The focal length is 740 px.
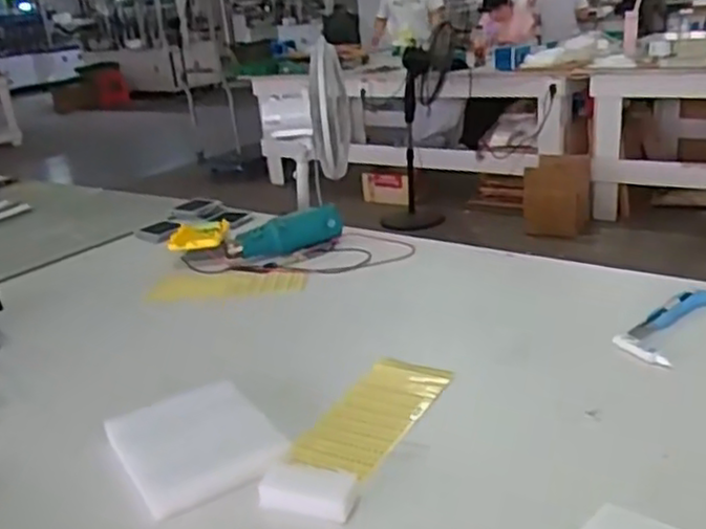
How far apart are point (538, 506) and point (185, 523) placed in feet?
1.187

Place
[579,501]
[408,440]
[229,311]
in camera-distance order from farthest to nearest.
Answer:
1. [229,311]
2. [408,440]
3. [579,501]

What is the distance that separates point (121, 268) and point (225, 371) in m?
0.398

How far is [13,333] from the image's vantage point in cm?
126.1

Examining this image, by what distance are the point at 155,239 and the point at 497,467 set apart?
106.8 cm

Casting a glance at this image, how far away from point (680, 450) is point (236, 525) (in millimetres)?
483

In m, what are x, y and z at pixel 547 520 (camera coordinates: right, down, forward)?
(0.189, 0.249, 0.708)

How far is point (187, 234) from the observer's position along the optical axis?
1.468 m

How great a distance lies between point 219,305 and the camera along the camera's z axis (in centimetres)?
130.1

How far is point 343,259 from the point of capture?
4.697 ft

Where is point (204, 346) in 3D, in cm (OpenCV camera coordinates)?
(-26.3, 14.5, 129.4)

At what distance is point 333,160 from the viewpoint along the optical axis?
2.143 metres

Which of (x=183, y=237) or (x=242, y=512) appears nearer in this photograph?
(x=242, y=512)

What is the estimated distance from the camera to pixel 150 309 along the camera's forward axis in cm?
125.0

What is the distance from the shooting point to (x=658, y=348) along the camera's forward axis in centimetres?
97.5

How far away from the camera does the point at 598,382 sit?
916 millimetres

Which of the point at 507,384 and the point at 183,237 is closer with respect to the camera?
the point at 507,384

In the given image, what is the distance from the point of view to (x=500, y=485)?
2.484 ft

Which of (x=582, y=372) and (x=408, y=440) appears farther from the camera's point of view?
(x=582, y=372)

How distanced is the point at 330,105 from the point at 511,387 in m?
1.333

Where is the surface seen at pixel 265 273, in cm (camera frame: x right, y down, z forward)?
(-15.9, 1.8, 135.1)

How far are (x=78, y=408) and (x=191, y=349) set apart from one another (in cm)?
23.2

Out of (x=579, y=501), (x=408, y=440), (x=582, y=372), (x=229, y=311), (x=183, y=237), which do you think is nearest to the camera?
(x=579, y=501)
